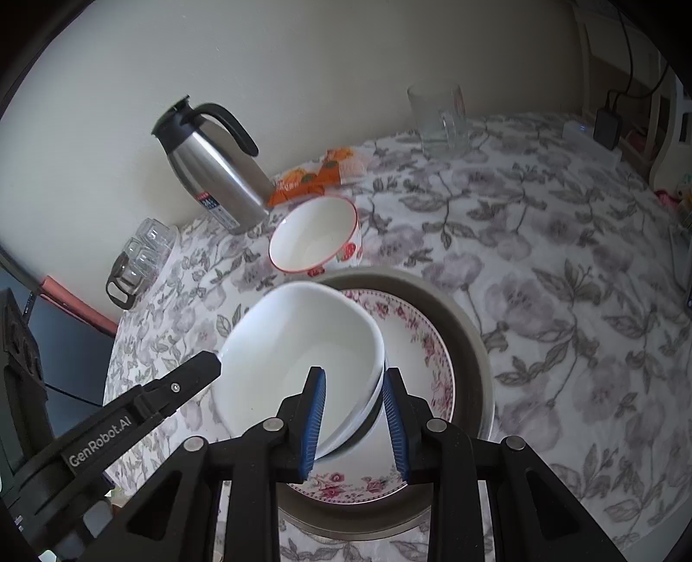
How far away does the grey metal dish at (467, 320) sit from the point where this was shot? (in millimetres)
~181mm
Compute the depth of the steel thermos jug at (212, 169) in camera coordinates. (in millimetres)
~343mm
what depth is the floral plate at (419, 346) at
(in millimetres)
~207mm
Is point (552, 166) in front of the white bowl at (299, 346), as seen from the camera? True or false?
false
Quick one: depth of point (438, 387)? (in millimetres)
~182mm
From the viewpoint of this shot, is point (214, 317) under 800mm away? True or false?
true
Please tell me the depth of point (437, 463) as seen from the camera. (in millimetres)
~63mm
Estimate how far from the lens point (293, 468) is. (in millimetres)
~62mm
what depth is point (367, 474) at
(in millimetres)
~176mm
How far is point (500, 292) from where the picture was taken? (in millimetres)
~236mm
